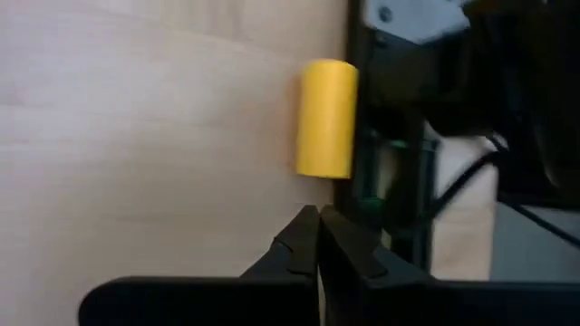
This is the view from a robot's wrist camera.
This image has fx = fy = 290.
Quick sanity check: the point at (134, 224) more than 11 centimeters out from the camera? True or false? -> True.
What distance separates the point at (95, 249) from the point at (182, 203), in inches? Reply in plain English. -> distance from the point at (95, 249) to the point at (182, 203) is roughly 1.7 inches
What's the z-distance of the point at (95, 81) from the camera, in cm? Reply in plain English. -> From the viewpoint of this photo, the point at (95, 81) is 13.0 centimeters away.
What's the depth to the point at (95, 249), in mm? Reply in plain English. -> The range from the camera to the point at (95, 249) is 133 millimeters.
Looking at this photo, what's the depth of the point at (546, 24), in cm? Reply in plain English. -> Along the camera's viewing axis, the point at (546, 24) is 7.4 centimeters out.
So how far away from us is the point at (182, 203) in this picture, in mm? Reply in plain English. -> In this image, the depth of the point at (182, 203) is roughly 149 millimeters.
